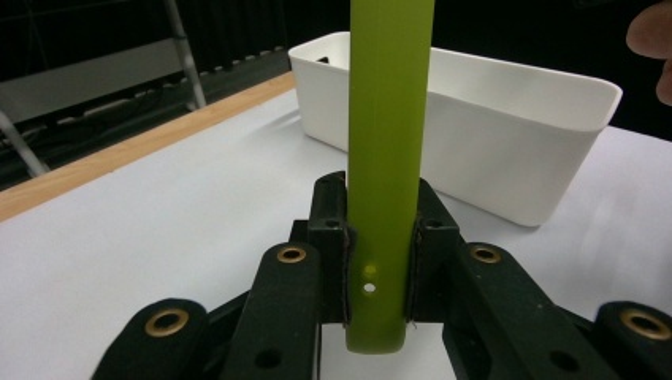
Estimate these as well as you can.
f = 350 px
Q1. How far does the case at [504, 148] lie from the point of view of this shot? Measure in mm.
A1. 246 mm

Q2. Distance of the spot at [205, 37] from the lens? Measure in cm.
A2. 214.3 cm

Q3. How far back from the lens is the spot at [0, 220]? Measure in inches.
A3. 13.1 in

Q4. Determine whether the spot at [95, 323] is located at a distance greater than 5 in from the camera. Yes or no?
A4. yes

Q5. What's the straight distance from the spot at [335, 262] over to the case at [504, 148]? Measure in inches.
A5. 8.3 in

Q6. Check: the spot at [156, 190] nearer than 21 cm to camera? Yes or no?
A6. no

